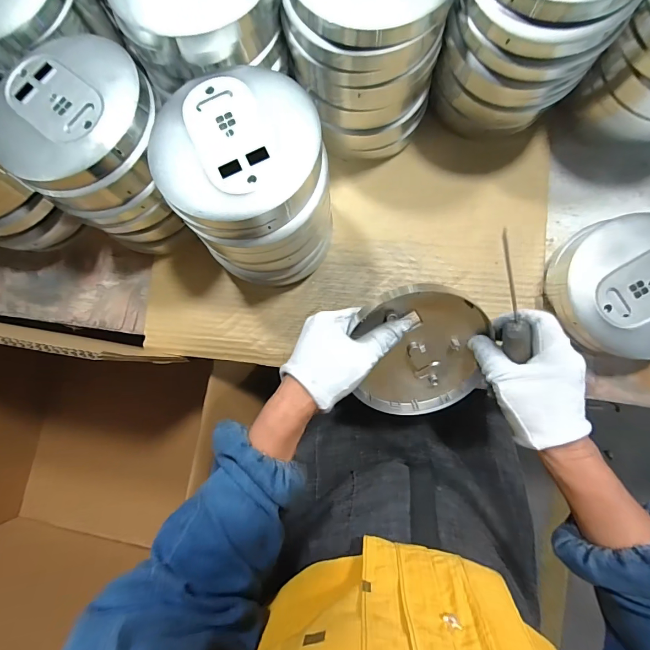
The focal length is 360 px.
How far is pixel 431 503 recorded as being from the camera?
374 millimetres

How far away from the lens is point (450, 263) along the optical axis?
0.403 m

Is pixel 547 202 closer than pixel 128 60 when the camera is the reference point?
No

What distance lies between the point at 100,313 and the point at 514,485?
0.548 meters

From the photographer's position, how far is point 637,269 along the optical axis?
33.3 cm

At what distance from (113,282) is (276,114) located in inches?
11.70

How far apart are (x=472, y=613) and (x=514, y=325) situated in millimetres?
204

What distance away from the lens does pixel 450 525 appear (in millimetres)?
367

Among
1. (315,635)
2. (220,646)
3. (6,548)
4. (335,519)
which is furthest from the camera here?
(6,548)

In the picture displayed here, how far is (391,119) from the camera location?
37.7 centimetres

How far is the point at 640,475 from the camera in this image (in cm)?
102.3

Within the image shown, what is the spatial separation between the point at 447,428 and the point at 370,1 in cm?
42.7

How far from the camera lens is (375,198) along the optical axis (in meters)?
0.424

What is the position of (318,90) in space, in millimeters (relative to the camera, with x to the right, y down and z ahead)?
(-7, -223, 343)

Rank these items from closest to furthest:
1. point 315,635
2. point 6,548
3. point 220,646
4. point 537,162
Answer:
point 315,635
point 220,646
point 537,162
point 6,548

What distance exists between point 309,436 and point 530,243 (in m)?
0.342

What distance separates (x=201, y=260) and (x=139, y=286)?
0.087 metres

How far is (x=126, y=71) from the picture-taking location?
29.3cm

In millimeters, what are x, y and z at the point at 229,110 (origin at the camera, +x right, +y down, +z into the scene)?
(-74, -167, 281)

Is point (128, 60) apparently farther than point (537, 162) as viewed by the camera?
No

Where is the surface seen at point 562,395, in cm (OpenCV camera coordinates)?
(18.7, 5.6, 28.5)

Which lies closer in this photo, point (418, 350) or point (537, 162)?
point (418, 350)

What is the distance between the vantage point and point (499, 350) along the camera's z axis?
311 mm
